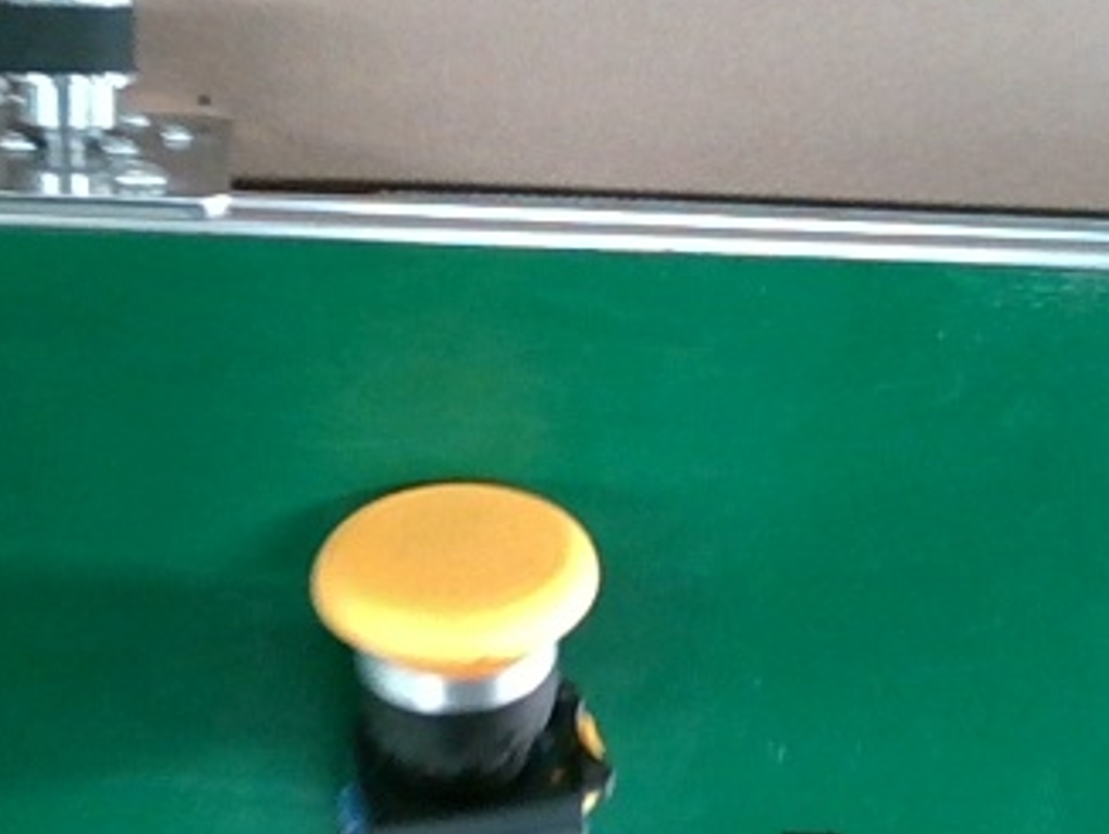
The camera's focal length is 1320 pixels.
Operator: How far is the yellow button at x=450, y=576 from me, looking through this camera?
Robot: 18.0 cm
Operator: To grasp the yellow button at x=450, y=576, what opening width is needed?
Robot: 3.9 cm
